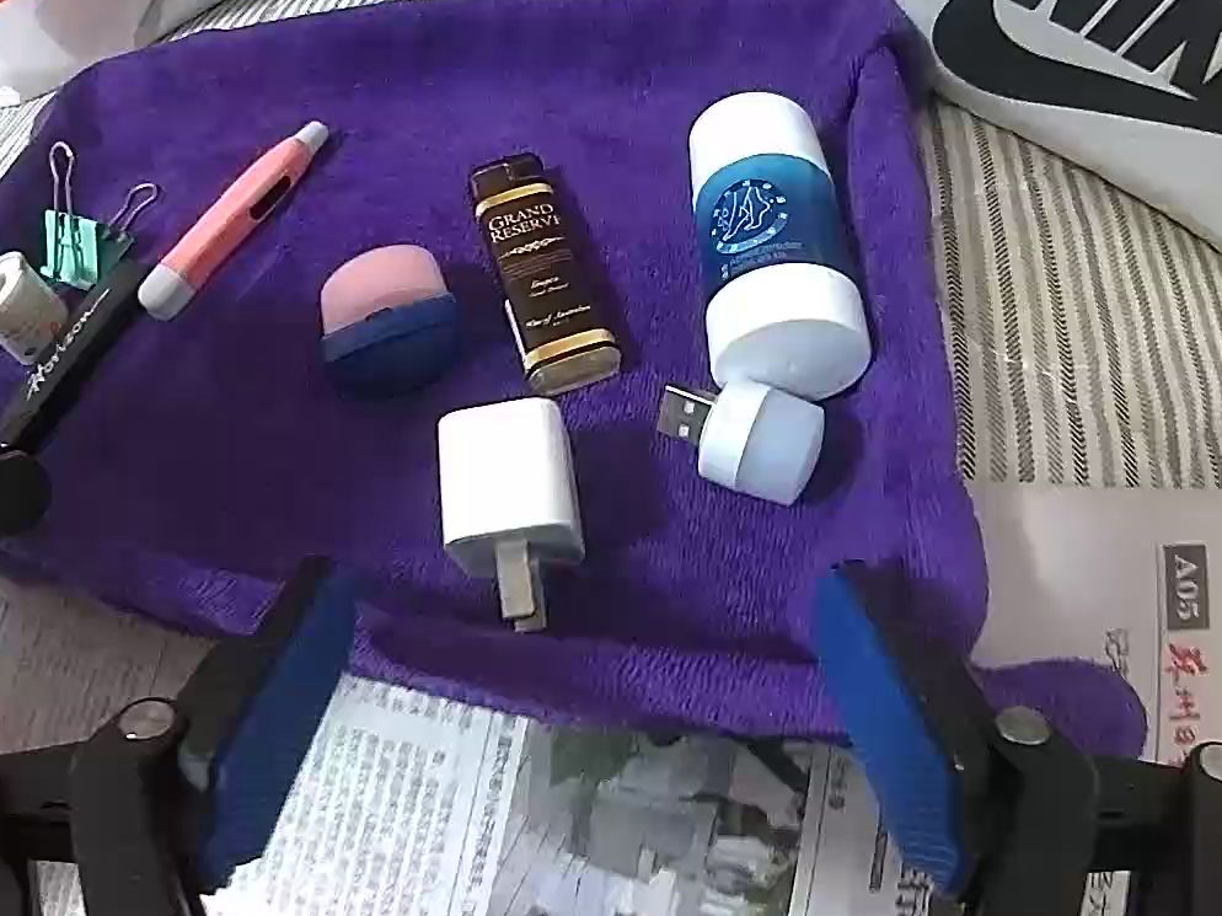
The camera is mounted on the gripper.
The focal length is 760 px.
The pink-and-blue sponge would vanish from the frame earliest under a pan in which direction, right or left?
[1] right [2] left
1
Does a leftward nudge carry the purple towel located at (277, 496) toward the centre or away from the centre of the image?
[1] away from the centre [2] toward the centre
1
A tray lid slides in from the camera's right side. Which is hidden first: the blue-and-white bottle located at (775, 250) or the pink-and-blue sponge?
[1] the blue-and-white bottle [2] the pink-and-blue sponge
1
After rotating the photo 90 degrees clockwise, is the blue-and-white bottle located at (775, 250) higher or lower than the white plug adapter?
[1] higher [2] lower
2
Would a small pan to the right move the purple towel located at (277, 496) closer to the edge of the picture?
[1] no [2] yes
2
